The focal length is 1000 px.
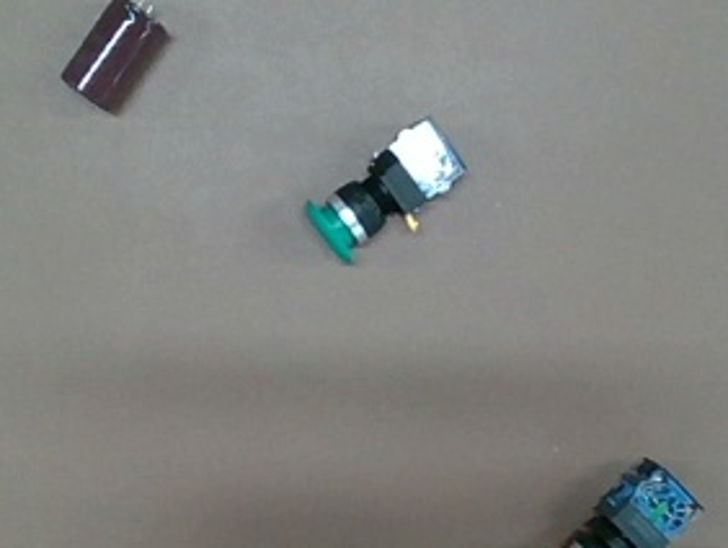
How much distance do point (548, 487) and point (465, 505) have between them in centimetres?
4.6

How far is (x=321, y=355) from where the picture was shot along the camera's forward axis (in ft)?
1.754

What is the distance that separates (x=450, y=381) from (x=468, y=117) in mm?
139

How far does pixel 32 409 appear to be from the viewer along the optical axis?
53.2 cm

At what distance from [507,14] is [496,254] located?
0.123 m

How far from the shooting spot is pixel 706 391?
1.780 ft

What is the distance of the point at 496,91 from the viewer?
1.732 ft

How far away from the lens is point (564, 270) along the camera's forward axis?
1.757 feet

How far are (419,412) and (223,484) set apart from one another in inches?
4.49

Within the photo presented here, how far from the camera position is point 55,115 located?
1.711 ft

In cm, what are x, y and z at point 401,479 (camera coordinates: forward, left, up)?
(54.1, -2.0, -11.2)

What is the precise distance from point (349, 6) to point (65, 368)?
0.241 m

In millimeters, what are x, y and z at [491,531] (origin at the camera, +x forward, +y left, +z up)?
(545, -70, -142)

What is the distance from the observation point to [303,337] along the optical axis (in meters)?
0.534

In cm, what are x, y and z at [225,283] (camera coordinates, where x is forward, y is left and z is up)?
(53.0, 7.3, -0.5)

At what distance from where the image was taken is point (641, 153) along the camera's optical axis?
532mm

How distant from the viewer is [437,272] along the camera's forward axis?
21.01 inches

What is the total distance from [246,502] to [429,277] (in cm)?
15.8
